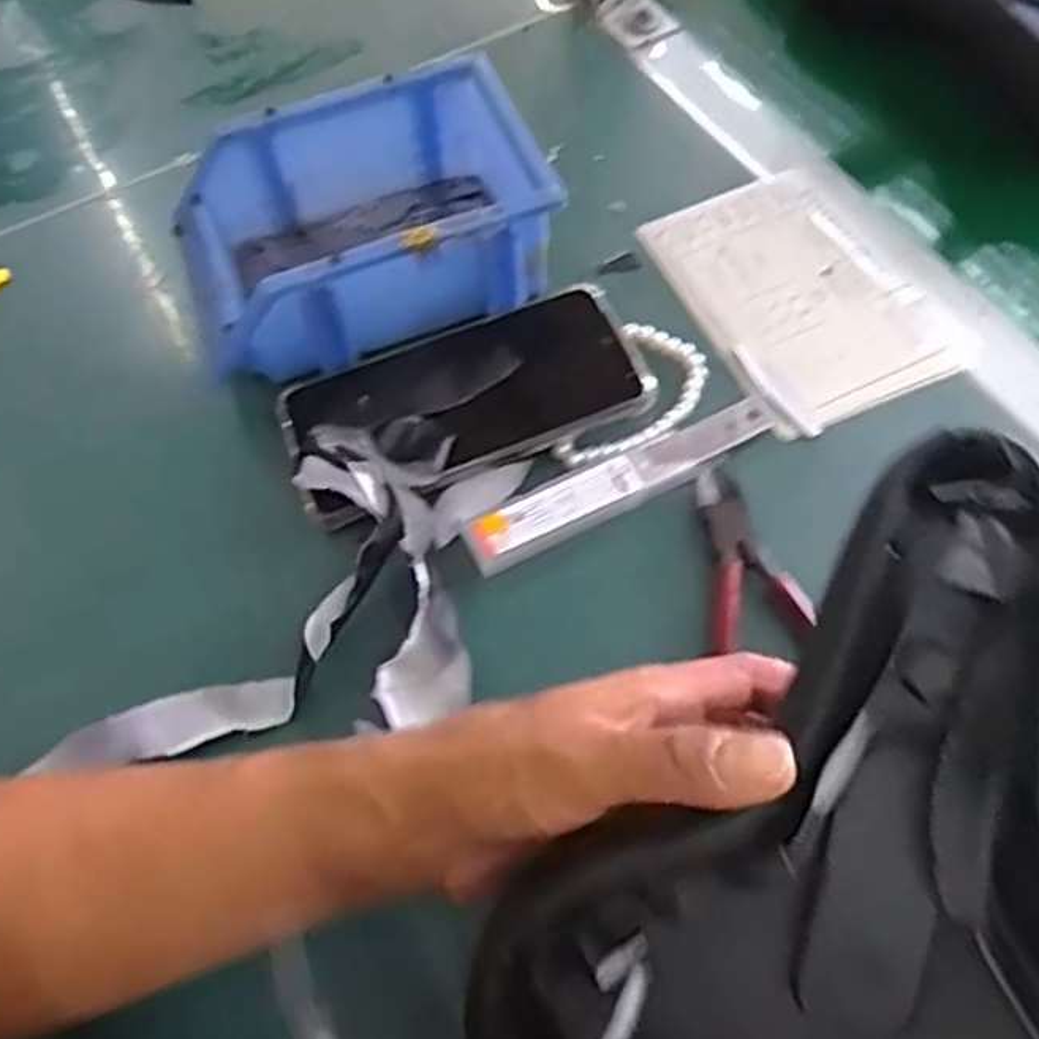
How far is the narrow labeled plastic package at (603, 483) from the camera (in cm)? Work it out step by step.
Opposite edges: (469, 554), (767, 412)
Actual size ≈ 14.6 cm
Size in the image = √((767 - 469)² + (554 - 412)²) = 330 px
Focal length ≈ 940 px
Depth = focal length × actual size / size in the image = 940 × 14.6 / 330 = 41.6 cm
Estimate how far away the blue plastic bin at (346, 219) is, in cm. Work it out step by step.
Opposite edges: (189, 286), (551, 165)
Actual size ≈ 19.1 cm
Size in the image = √((551 - 189)² + (286 - 165)²) = 382 px
Depth = focal length × actual size / size in the image = 940 × 19.1 / 382 = 47.0 cm
